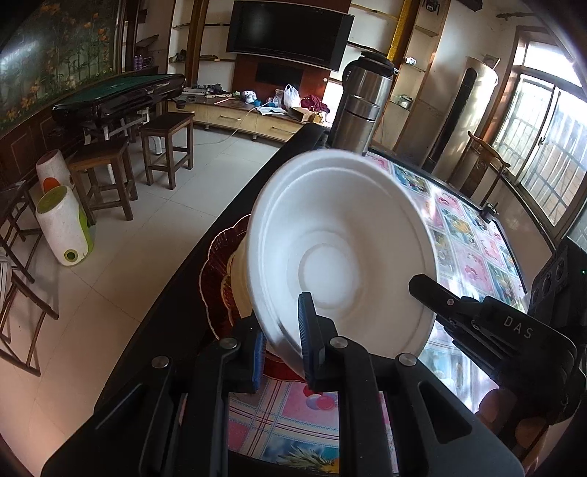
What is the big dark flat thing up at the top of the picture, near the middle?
A television screen
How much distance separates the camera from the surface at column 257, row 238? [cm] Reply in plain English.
Somewhere near 9.8 centimeters.
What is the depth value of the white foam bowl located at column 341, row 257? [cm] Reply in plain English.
About 16.3 centimeters.
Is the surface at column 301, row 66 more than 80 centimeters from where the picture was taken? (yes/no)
yes
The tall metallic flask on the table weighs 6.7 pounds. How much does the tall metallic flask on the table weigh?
The tall metallic flask weighs 6.7 pounds.
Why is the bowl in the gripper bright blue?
It's white, not blue.
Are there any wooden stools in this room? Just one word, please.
Yes
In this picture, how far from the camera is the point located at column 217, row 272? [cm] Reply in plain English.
Approximately 21.2 centimeters.
